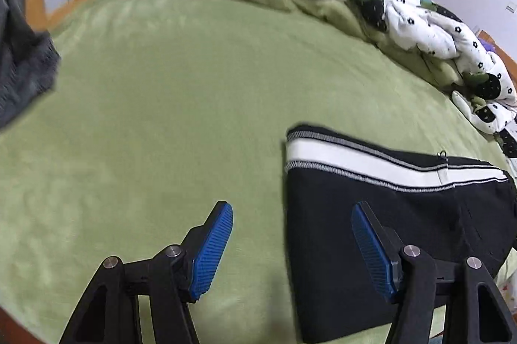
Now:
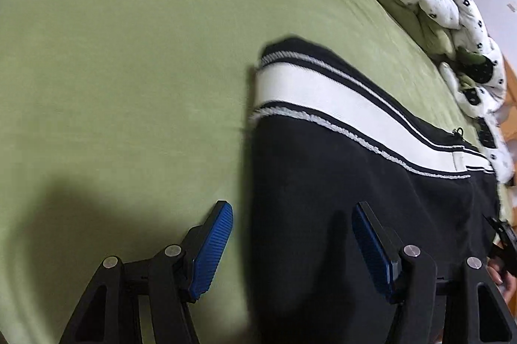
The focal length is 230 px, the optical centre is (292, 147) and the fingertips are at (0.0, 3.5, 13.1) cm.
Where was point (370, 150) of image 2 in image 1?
[357, 183]
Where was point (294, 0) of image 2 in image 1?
[307, 82]
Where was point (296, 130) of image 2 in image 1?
[308, 178]
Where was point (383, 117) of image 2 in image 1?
[366, 157]
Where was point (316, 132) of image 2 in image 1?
[317, 175]
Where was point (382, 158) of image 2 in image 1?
[368, 186]
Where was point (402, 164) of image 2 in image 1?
[387, 186]
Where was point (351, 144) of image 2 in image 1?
[340, 177]
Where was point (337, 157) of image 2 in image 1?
[332, 189]
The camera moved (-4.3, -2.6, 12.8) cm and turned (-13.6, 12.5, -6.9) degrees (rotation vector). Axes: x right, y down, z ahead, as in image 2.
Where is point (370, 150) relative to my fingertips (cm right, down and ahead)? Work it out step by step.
In image 1: (357, 183)
Lens distortion: small
Without the rotation = (357, 183) rotated by (13.6, -12.5, 6.9) degrees = (303, 132)
Shift in x = 303 − 370 = -67 px
Pixels from centre = 303 − 292 = 11 px
Depth = (focal length × move right − pixels from centre × move ahead) ÷ shift = (230 × (-4.3) − 11 × 12.8) ÷ (-67) = (-989 − 140.8) ÷ (-67) = -1129.8 ÷ (-67) = 16.9 cm
Right of the camera ≈ 6.0 cm
Down from the camera ≈ 0.3 cm
From the fingertips = (right, down, depth) − fingertips = (6.0, 0.3, 16.9) − (0.0, 3.5, 13.1) = (6.0, -3.2, 3.8) cm
Between the fingers? no
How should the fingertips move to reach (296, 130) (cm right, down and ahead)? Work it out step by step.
In image 1: (308, 178)
Lens distortion: small
Without the rotation = (308, 178) rotated by (13.6, -12.5, 6.9) degrees = (257, 122)
Shift in x = 257 − 296 = -39 px
Pixels from centre = 257 − 292 = -35 px
Depth = (focal length × move right − pixels from centre × move ahead) ÷ shift = (230 × (-4.3) − (-35) × 12.8) ÷ (-39) = (-989 − (-448)) ÷ (-39) = -541 ÷ (-39) = 13.9 cm
Right of the camera = (x − centre x) × depth ÷ focal length = (296 − 292) × 13.9 ÷ 230 = 0.2 cm
Down from the camera = (y − centre y) × depth ÷ focal length = (130 − 147) × 13.9 ÷ 230 = -1.0 cm
From the fingertips = (right, down, depth) − fingertips = (0.2, -1.0, 13.9) − (0.0, 3.5, 13.1) = (0.2, -4.5, 0.8) cm
Between the fingers? no
